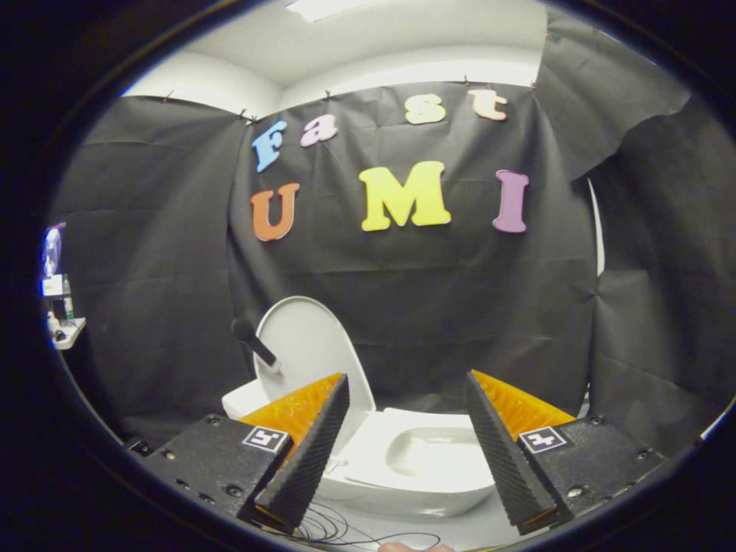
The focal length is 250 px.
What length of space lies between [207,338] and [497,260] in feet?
5.35

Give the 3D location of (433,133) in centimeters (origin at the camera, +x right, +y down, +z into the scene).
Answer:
(28.5, -81.8, 99.5)

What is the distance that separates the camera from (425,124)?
1006 millimetres

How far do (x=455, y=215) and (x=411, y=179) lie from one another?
280 mm

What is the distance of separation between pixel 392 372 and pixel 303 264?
78.2cm

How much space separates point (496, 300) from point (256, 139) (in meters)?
1.84

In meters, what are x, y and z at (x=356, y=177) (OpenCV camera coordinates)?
(-0.072, -0.552, 1.128)

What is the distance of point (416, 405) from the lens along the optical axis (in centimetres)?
115.0

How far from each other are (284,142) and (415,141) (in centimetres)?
82.1

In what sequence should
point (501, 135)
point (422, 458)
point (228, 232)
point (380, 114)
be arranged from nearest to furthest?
point (422, 458)
point (501, 135)
point (380, 114)
point (228, 232)

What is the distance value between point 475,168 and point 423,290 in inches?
27.27

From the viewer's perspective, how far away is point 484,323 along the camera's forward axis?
1007 mm

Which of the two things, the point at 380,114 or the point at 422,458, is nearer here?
the point at 422,458

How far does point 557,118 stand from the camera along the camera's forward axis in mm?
630

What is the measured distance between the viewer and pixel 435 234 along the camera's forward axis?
103.3cm

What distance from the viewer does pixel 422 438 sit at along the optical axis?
513 mm

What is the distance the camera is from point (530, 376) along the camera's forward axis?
2.865 feet

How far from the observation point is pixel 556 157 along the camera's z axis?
0.74m

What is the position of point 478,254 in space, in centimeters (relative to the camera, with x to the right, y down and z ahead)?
(46.7, -11.0, 98.1)

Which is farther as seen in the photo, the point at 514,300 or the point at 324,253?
the point at 324,253

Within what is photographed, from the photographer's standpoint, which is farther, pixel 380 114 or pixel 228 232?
pixel 228 232

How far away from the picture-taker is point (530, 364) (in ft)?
2.91

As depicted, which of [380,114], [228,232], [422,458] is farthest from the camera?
[228,232]
